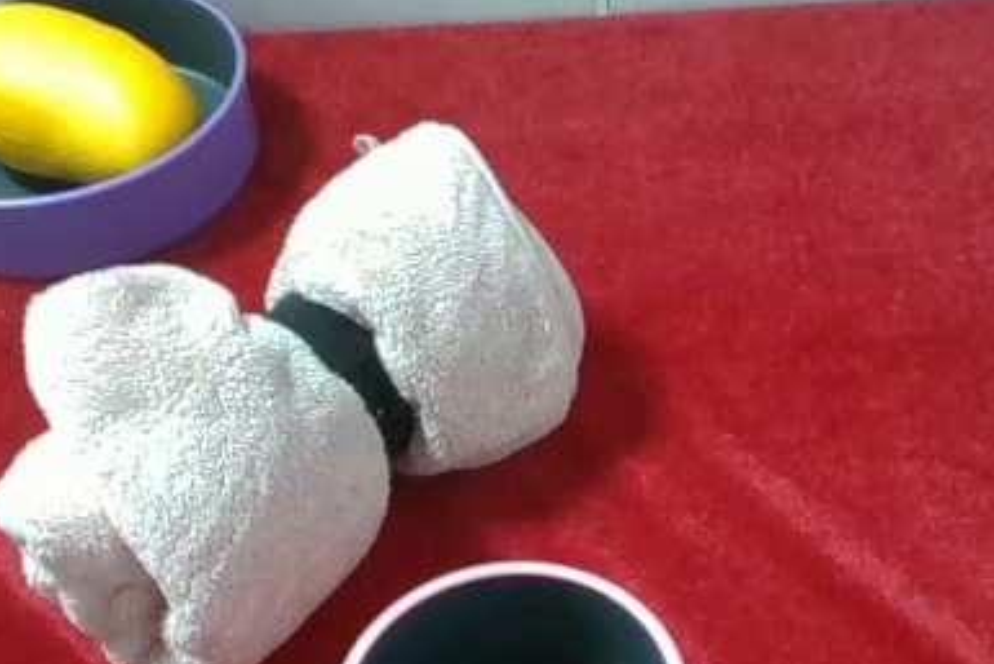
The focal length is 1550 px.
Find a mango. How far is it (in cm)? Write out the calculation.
Position in the image: (65, 96)
Edge pixels: (38, 174), (90, 20)
Size in pixels = sqrt((90 - 38)**2 + (174 - 20)**2) = 163 px
True size ~ 6.1 cm
Depth = focal length * true size / size in pixels = 1550 * 6.1 / 163 = 58.0 cm
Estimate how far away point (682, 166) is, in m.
0.597
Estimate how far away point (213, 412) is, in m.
0.412
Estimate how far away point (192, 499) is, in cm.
40.7
